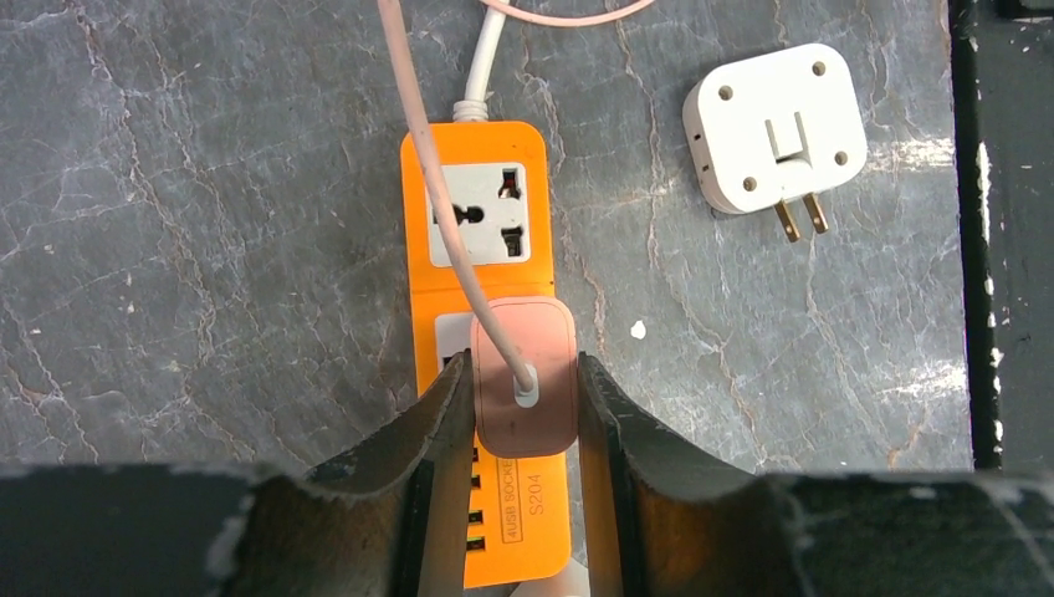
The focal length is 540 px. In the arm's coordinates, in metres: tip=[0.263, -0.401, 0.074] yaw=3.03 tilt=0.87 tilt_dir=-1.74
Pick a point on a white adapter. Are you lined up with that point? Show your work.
White adapter: at (773, 123)
Going straight down, the gripper lands at: (528, 367)
Error right in the image ≈ 0.099 m
Error up in the image ≈ 0.086 m
Image right, in the arm's axes = (cos(yaw), sin(yaw)) = (cos(3.03), sin(3.03)) = (-0.994, 0.111)
Image up, in the arm's axes = (-sin(yaw), cos(yaw)) = (-0.111, -0.994)
Move = error right · image right + error up · image up = 0.099 · (-0.994, 0.111) + 0.086 · (-0.111, -0.994) = (-0.108, -0.074) m
New position = tip + move = (0.263, -0.401) + (-0.108, -0.074) = (0.155, -0.475) m
Distance to move = √((-0.108)² + (-0.074)²) = 0.131 m
Lined up (within 0.02 m)? 0.131 ≥ 0.02, so no
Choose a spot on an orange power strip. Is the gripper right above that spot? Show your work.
Orange power strip: at (517, 546)
Going straight down, the gripper lands at: (528, 367)
Error right in the image ≈ -0.001 m
Error up in the image ≈ -0.068 m
Image right, in the arm's axes = (cos(yaw), sin(yaw)) = (cos(3.03), sin(3.03)) = (-0.994, 0.111)
Image up, in the arm's axes = (-sin(yaw), cos(yaw)) = (-0.111, -0.994)
Move = error right · image right + error up · image up = -0.001 · (-0.994, 0.111) + (-0.068) · (-0.111, -0.994) = (0.009, 0.067) m
New position = tip + move = (0.263, -0.401) + (0.009, 0.067) = (0.272, -0.334) m
Distance to move = √(0.009² + 0.067²) = 0.068 m
Lined up (within 0.02 m)? 0.068 ≥ 0.02, so no
